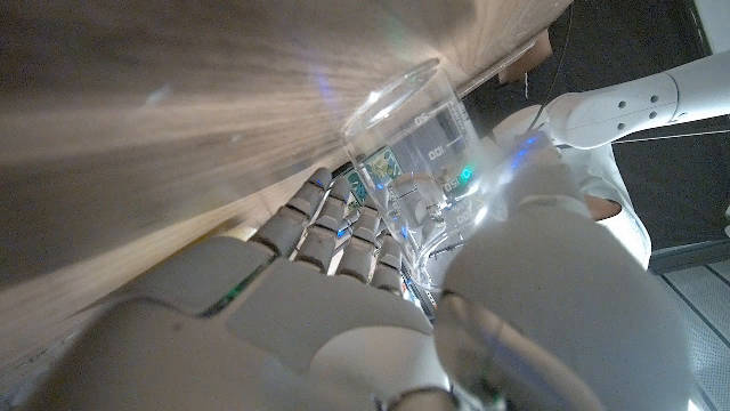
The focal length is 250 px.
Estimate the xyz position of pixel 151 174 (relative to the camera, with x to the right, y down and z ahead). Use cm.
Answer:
(-5.0, -0.8, 5.8)

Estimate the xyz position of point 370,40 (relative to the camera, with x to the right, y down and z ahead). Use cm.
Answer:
(0.0, -4.1, 6.5)

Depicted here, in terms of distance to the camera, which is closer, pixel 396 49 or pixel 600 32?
pixel 396 49

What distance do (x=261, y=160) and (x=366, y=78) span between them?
0.050 meters

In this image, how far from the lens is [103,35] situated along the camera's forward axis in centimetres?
2.7

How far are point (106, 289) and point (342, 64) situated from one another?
0.179 meters

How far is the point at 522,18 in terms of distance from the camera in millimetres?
167

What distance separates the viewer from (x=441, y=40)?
0.337ft

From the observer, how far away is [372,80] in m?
0.095

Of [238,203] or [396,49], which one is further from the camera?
[238,203]

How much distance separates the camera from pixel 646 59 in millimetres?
1459

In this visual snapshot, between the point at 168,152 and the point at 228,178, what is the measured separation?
4.3 centimetres

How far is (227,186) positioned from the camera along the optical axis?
0.347 feet

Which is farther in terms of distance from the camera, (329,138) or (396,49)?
(329,138)

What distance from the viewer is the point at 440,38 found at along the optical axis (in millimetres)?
99

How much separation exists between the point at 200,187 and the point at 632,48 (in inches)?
88.60

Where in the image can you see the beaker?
(402, 119)

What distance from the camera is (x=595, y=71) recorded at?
1.461m
